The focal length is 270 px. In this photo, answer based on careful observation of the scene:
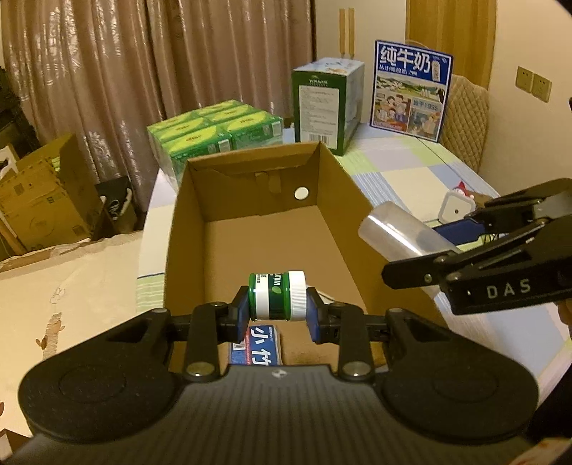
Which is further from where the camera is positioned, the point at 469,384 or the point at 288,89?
the point at 288,89

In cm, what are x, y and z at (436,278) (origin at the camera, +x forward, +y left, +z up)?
(12.9, -8.8, -2.9)

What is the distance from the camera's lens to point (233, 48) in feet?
3.914

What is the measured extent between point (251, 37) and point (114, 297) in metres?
1.382

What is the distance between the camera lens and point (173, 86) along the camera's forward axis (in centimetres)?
120.1

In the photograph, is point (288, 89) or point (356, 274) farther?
point (288, 89)

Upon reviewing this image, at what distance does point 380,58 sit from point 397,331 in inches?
30.49

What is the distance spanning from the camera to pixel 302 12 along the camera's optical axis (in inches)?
44.56

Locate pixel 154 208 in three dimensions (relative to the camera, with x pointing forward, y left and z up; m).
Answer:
(0.508, 0.258, 0.037)

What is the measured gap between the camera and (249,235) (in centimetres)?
43.8

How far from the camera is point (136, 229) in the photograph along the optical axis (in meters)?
1.513

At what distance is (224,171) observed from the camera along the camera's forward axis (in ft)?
1.323

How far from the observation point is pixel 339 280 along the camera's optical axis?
0.364 metres

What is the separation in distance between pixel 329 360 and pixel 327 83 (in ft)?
1.728

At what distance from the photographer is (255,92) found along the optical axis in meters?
1.397

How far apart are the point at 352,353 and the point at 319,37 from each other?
1548mm

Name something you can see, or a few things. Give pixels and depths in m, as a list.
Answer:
- blue milk carton case (411,89): 0.625 m
- blue-and-white packet (256,345): 0.265 m
- small green bottle (277,296): 0.139 m
- open cardboard box (352,200): 0.325 m

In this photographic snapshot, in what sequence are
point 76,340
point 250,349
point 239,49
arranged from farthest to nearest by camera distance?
point 239,49
point 76,340
point 250,349
